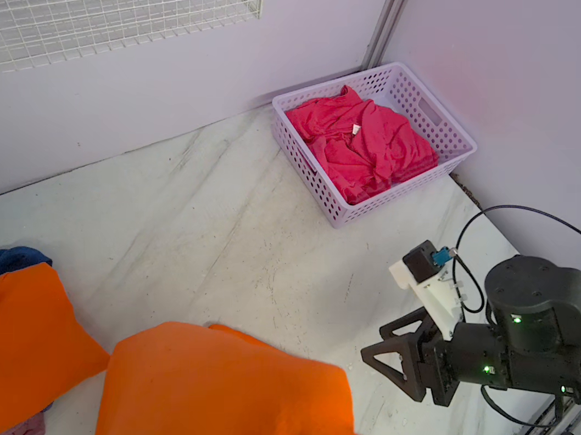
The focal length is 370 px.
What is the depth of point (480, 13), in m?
0.648
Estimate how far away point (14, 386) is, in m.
0.406
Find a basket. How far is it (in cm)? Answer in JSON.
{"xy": [387, 83], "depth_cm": 84.1}
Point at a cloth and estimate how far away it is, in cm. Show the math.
Location: (366, 144)
Endpoints: (335, 97), (395, 183)
Span in pixels = √((395 - 335)² + (183 - 97)²) = 105 px
Real span ≈ 20.9 cm
Depth = focal length · real span / span in pixels = 370 · 20.9 / 105 = 73.6 cm
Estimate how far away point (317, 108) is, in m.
0.742
